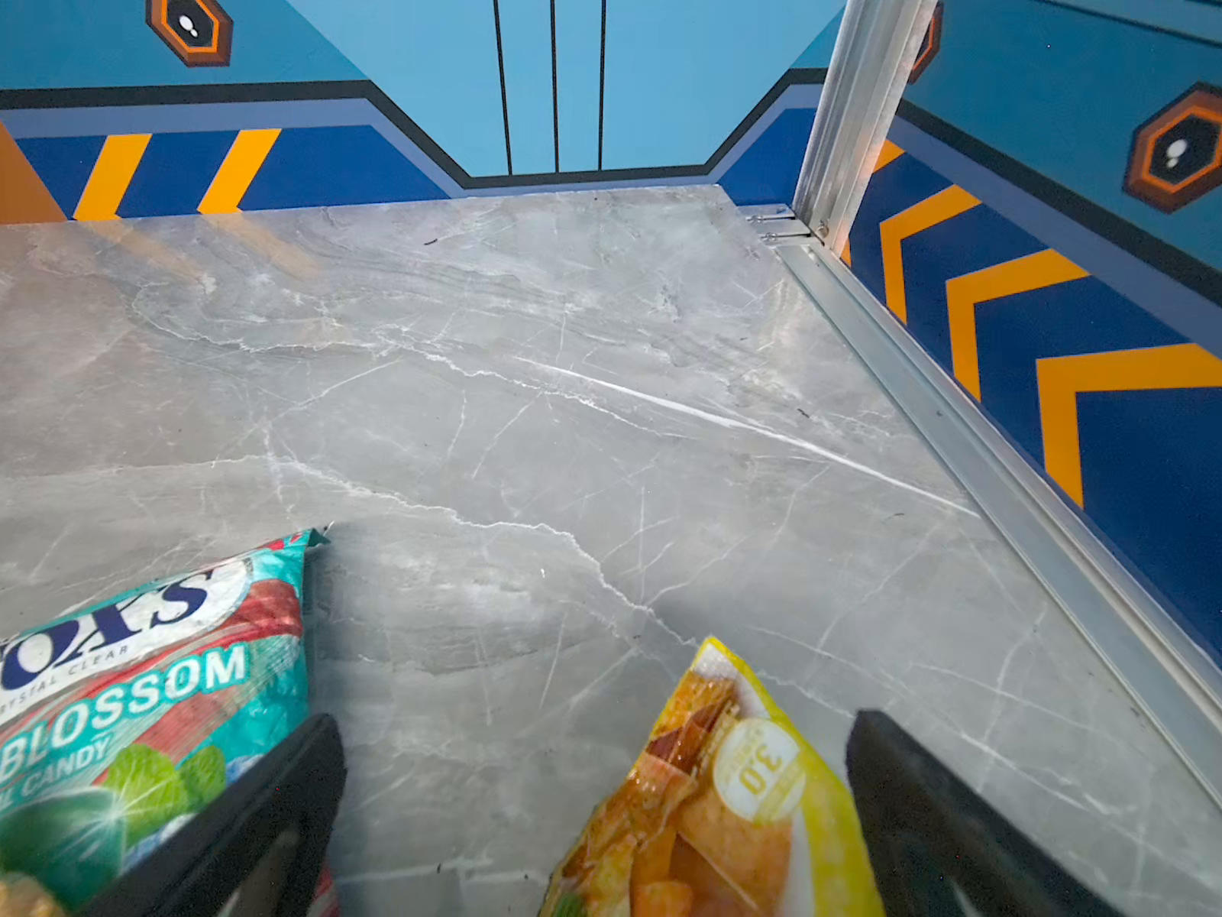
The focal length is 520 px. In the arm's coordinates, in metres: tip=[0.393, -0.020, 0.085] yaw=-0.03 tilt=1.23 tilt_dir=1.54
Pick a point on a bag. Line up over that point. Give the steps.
Bag: at (725, 832)
Spot straight below the gripper: (583, 823)
Gap right in the image ~ 0.030 m
Gap up in the image ~ -0.009 m
Image right, in the arm's axes = (cos(yaw), sin(yaw)) = (cos(-0.03), sin(-0.03)) = (1.000, -0.030)
Image up, in the arm's axes = (-sin(yaw), cos(yaw)) = (0.030, 1.000)
Move = gap right * image right + gap up * image up = 0.030 * (1.000, -0.030) + (-0.009) * (0.030, 1.000) = (0.030, -0.010) m
New position = tip + move = (0.393, -0.020) + (0.030, -0.010) = (0.423, -0.030) m
Length of the move = sqrt(0.030**2 + (-0.010)**2) = 0.032 m
Lined up before the move (within 0.02 m)? 0.032 >= 0.02, so no
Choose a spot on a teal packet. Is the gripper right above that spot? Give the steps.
Teal packet: at (94, 727)
Spot straight below the gripper: (583, 823)
Gap right in the image ~ -0.126 m
Gap up in the image ~ 0.014 m
Image right, in the arm's axes = (cos(yaw), sin(yaw)) = (cos(-0.03), sin(-0.03)) = (1.000, -0.030)
Image up, in the arm's axes = (-sin(yaw), cos(yaw)) = (0.030, 1.000)
Move = gap right * image right + gap up * image up = -0.126 * (1.000, -0.030) + 0.014 * (0.030, 1.000) = (-0.126, 0.018) m
New position = tip + move = (0.393, -0.020) + (-0.126, 0.018) = (0.267, -0.002) m
Length of the move = sqrt((-0.126)**2 + 0.018**2) = 0.127 m
Lined up (within 0.02 m)? 0.127 >= 0.02, so no
